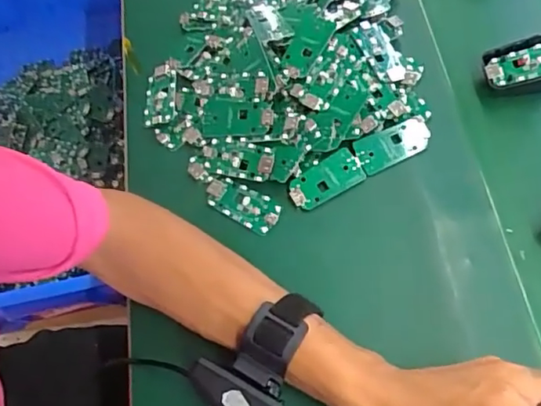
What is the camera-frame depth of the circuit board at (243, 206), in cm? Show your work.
Opposite edges: (208, 184), (277, 222)
Real size across the view ≈ 6.6 cm
Size in the image = sqrt((277 - 208)^2 + (222 - 184)^2) = 79 px
Focal length ≈ 540 px
Depth = focal length * real size / size in the image = 540 * 6.6 / 79 = 45.1 cm
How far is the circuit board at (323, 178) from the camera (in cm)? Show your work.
Opposite edges: (290, 198), (358, 160)
Real size across the view ≈ 6.4 cm
Size in the image = sqrt((358 - 290)^2 + (198 - 160)^2) = 78 px
Depth = focal length * real size / size in the image = 540 * 6.4 / 78 = 44.3 cm
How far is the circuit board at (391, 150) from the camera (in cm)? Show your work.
Opposite edges: (358, 160), (428, 127)
Real size across the view ≈ 6.5 cm
Size in the image = sqrt((428 - 358)^2 + (160 - 127)^2) = 77 px
Depth = focal length * real size / size in the image = 540 * 6.5 / 77 = 45.6 cm
